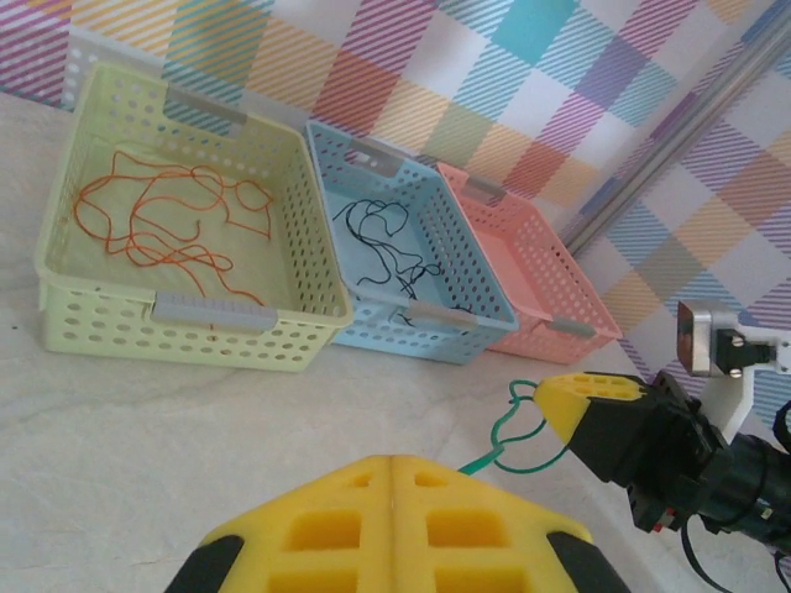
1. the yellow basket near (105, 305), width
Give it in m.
~0.216 m
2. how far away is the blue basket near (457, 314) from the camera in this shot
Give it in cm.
~45.4 cm
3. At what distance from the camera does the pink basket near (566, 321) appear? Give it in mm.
~561 mm
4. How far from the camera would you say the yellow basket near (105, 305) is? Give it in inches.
~11.6 in
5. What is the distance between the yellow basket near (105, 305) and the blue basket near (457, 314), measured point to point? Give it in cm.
~28.6 cm
